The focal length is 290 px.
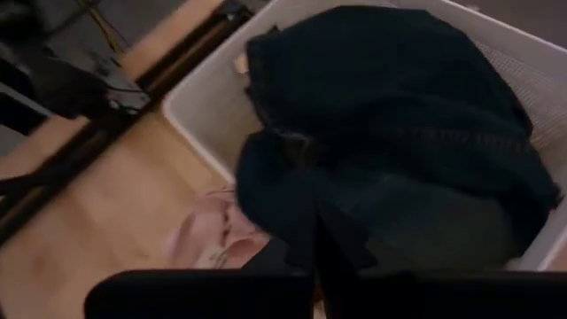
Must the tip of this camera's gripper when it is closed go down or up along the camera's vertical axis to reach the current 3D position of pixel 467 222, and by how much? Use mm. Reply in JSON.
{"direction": "down", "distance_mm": 33}

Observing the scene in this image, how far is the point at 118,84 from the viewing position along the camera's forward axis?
0.578 metres

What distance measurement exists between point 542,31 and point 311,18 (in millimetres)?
479

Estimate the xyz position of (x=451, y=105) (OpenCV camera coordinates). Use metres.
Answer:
(0.156, -0.052, 0.266)

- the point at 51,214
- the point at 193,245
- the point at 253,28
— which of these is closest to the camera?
the point at 253,28

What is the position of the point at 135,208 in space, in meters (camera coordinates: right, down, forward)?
(-0.275, 0.088, 0.529)

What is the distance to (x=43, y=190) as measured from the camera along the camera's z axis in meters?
0.562

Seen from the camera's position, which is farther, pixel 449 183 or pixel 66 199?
pixel 66 199

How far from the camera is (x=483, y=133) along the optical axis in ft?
0.843

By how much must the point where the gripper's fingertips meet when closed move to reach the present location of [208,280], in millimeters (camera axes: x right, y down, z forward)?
(-20, -4, -74)

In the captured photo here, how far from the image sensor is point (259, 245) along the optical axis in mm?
424

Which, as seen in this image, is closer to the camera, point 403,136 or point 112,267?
point 403,136

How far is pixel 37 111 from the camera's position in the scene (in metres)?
0.804

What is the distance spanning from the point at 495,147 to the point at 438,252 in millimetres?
113

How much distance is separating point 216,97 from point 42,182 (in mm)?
416

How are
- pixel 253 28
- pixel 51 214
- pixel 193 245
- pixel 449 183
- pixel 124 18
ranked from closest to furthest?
pixel 449 183 → pixel 253 28 → pixel 193 245 → pixel 51 214 → pixel 124 18

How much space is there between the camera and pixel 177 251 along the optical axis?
1.454 feet

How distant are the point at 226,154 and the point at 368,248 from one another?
1.214ft

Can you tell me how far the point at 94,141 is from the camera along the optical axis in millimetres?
584

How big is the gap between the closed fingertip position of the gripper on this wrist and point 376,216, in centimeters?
13.3

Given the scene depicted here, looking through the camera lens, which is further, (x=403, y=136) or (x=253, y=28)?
(x=253, y=28)

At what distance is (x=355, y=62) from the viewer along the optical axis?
296 millimetres

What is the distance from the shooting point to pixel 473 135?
0.257 m

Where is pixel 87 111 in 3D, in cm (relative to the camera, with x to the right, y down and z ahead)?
(-36.1, -9.1, 52.0)

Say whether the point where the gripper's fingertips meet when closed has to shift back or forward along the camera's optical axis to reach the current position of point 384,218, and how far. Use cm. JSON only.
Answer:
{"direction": "forward", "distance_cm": 11.5}

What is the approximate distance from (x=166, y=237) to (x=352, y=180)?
37.8 centimetres

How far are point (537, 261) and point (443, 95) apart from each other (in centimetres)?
16.0
